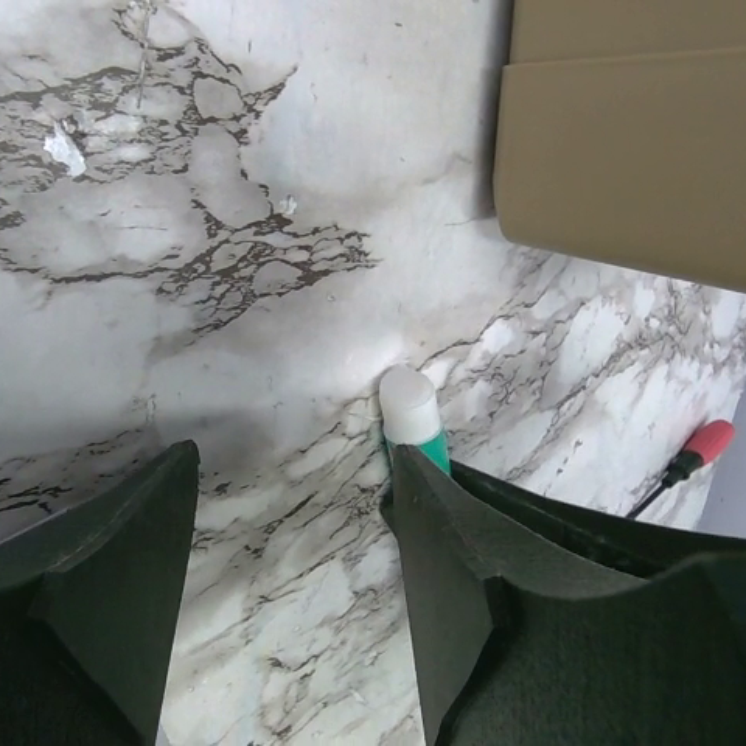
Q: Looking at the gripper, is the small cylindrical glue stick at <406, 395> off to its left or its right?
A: Right.
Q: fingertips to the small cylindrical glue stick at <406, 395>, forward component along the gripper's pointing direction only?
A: Roughly 1.5 in.
